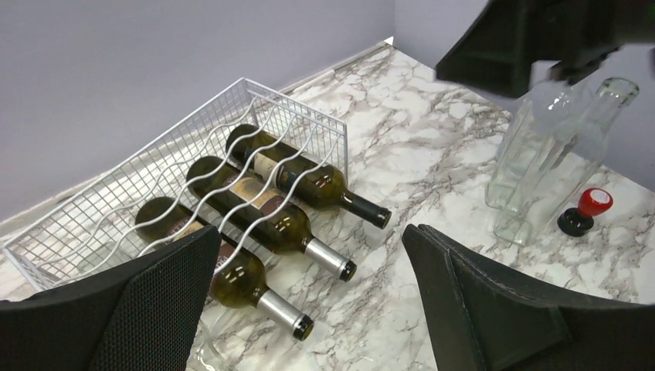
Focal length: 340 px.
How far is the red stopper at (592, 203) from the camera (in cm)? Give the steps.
Physical size ≈ 4.2 cm
Edge pixels: (582, 214), (605, 191)
Size in pixels = √((605 - 582)² + (214 - 191)²) = 33 px
Depth = focal length · physical size / size in pixels = 340 · 4.2 / 33 = 43.3 cm
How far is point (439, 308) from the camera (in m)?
0.12
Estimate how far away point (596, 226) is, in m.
0.51
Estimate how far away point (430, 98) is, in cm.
71.6
